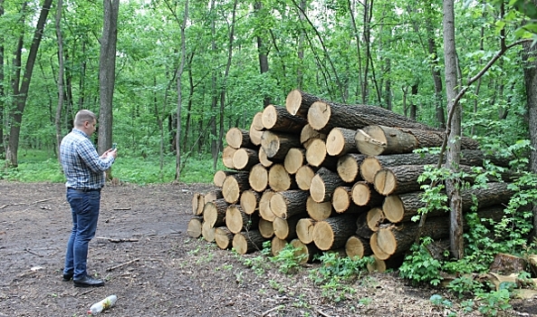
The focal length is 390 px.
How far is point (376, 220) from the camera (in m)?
4.57
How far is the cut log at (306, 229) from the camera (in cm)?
504.7
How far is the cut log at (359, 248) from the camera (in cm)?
470.3
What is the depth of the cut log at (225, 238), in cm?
576.0
